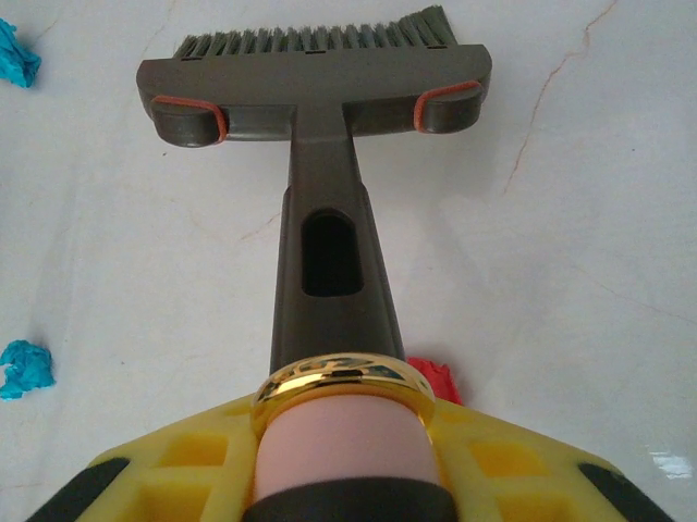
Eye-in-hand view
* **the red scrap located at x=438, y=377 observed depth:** 20.6 cm
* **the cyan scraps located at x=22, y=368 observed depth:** 32.4 cm
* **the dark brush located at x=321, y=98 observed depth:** 14.2 cm
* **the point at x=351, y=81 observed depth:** 14.9 cm
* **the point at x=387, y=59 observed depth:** 15.8 cm
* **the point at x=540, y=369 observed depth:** 20.7 cm
